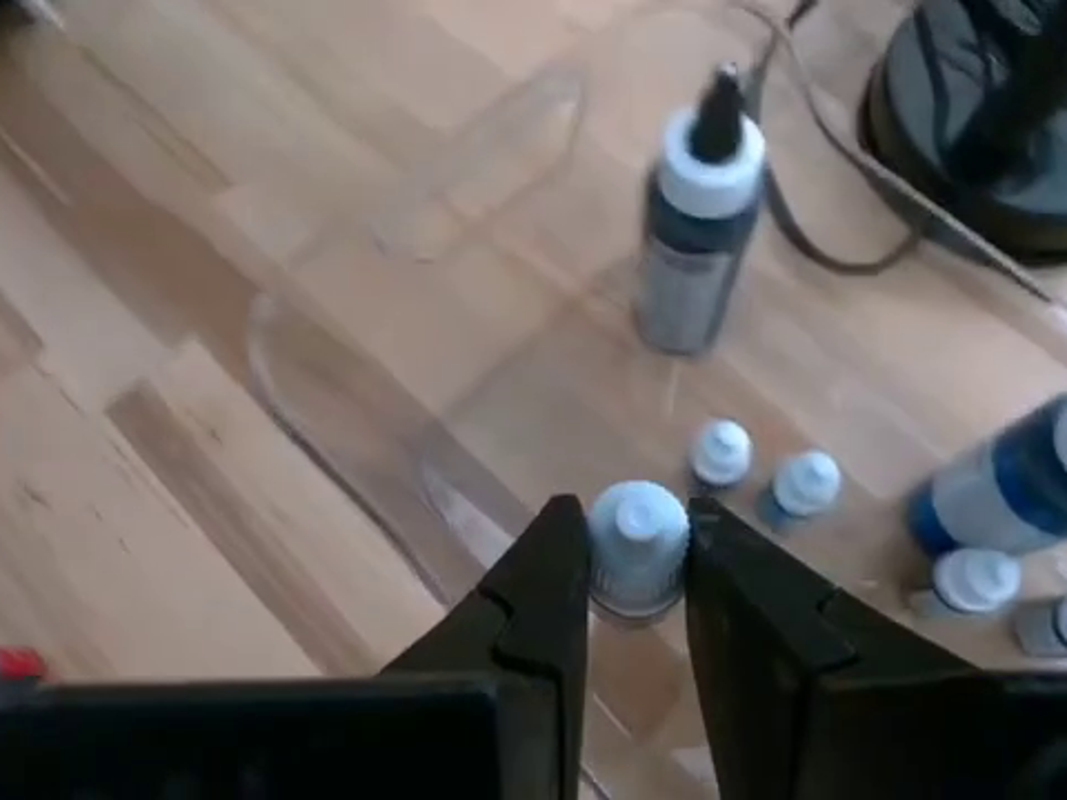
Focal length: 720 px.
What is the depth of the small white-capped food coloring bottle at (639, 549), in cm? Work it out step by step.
True size ~ 1.9 cm
Edges: (639, 481), (639, 618)
Size in the image = 618 - 481 = 137 px
Depth = focal length * true size / size in the image = 720 * 1.9 / 137 = 10.0 cm
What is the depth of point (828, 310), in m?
0.283
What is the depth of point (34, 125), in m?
0.326
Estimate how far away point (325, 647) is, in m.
0.244
